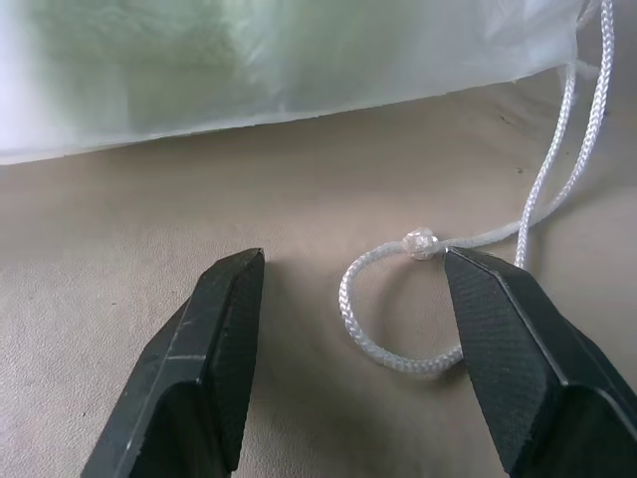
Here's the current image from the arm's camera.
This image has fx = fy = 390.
* **depth at pixel x=71, y=230 (cm):** 10.8
* **distance from camera to pixel x=321, y=348 (cm):** 9.7
* **pixel x=71, y=230 distance from pixel x=385, y=355 (cm):** 9.1
* **pixel x=385, y=355 compared to pixel x=525, y=308, nearer:** pixel x=525, y=308
* **viewer distance to pixel x=433, y=398 (cm):** 9.2
* **dist pixel x=433, y=398 to pixel x=190, y=186 (cm):** 8.9
